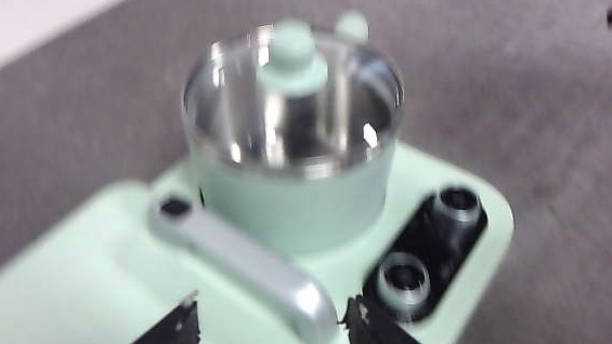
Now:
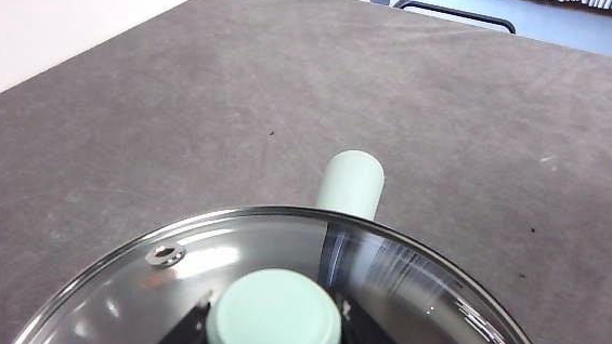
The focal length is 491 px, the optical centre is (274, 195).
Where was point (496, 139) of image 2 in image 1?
[477, 32]
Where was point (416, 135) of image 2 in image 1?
[418, 29]
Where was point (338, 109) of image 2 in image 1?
[363, 10]
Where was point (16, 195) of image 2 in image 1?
[145, 59]
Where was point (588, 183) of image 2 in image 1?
[535, 62]
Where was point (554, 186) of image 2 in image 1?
[508, 63]
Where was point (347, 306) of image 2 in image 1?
on the gripper
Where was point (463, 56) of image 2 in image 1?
out of view
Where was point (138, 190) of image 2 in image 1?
hidden
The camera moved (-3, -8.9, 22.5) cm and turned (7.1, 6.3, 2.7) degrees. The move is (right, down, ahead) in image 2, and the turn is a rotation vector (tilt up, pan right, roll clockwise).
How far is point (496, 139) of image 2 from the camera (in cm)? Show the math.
Match in image 1: (477, 32)
Lens distortion: small
With the camera's turn undone = (477, 32) rotated by (-7.1, -6.3, -2.7) degrees = (405, 94)
Shift in x = 405 − 496 = -91 px
Pixels from centre = 405 − 274 = 131 px
Depth = (focal length × move right − pixels from centre × move ahead) / shift = (491 × (-3) − 131 × 22.5) / (-91) = (-1473 − 2947.5) / (-91) = -4420.5 / (-91) = 48.6 cm
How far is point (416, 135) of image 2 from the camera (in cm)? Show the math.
Match in image 1: (418, 29)
Lens distortion: small
With the camera's turn undone = (418, 29) rotated by (-7.1, -6.3, -2.7) degrees = (351, 93)
Shift in x = 351 − 416 = -65 px
Pixels from centre = 351 − 274 = 77 px
Depth = (focal length × move right − pixels from centre × move ahead) / shift = (491 × (-3) − 77 × 22.5) / (-65) = (-1473 − 1732.5) / (-65) = -3205.5 / (-65) = 49.3 cm
